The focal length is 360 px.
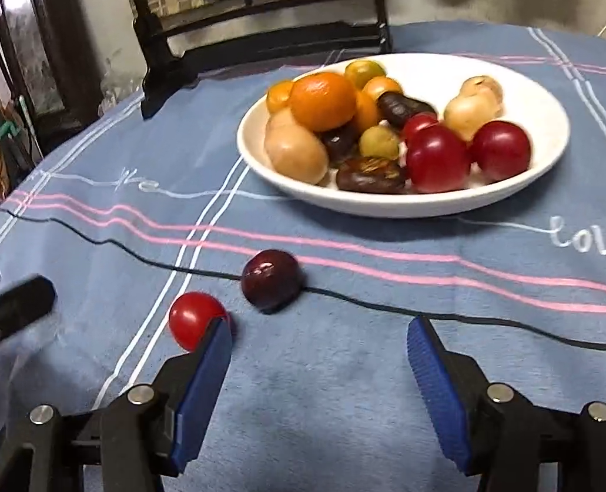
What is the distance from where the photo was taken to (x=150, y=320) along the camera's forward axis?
0.20 meters

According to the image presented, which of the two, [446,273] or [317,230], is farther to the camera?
[317,230]

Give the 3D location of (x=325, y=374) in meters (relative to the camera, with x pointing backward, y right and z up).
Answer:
(-0.153, 0.010, -0.057)

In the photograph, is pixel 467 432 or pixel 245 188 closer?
pixel 467 432

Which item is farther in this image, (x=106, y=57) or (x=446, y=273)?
(x=106, y=57)

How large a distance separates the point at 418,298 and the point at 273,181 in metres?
0.10

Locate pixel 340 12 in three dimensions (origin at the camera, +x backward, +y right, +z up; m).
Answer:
(-0.925, 0.106, 0.706)

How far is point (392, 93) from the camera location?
254 mm

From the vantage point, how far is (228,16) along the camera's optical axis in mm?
411

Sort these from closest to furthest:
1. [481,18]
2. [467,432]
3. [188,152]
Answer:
[467,432]
[188,152]
[481,18]

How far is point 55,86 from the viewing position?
1208mm

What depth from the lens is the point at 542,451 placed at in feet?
0.19

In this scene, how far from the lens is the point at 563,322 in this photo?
13.2cm

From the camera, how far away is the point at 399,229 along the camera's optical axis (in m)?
0.20

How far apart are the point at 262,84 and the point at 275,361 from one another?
1.183 ft

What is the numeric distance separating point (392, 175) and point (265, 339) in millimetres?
108

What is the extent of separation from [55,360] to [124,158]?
10.18 inches

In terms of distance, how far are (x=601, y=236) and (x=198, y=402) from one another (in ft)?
0.70

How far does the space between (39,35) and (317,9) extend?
46.69 inches

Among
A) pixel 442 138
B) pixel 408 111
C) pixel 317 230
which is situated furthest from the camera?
pixel 408 111

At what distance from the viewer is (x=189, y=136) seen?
14.25 inches

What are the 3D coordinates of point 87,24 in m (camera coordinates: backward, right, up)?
(-1.164, -0.973, 0.955)

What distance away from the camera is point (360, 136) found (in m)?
0.24
